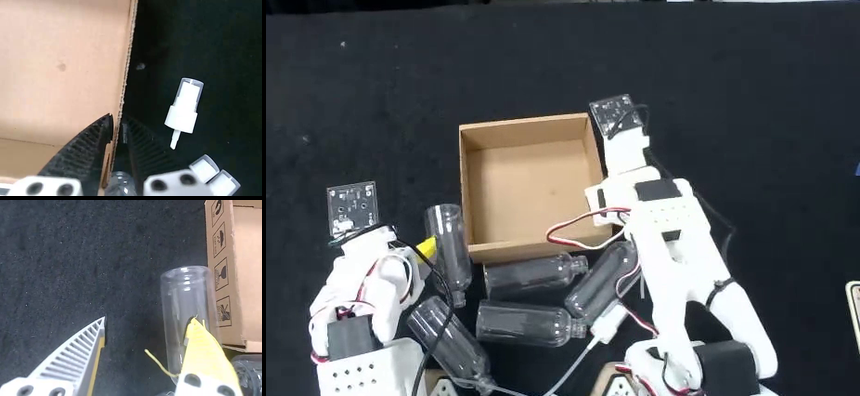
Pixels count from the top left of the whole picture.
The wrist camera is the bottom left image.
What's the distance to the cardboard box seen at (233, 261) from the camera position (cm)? about 13.8 cm
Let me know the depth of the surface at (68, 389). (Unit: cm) about 7.0 cm
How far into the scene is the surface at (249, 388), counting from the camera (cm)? about 13.1 cm
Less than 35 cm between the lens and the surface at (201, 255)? yep
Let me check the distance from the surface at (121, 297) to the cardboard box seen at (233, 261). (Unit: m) about 0.097 m
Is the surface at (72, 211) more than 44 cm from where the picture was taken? nope
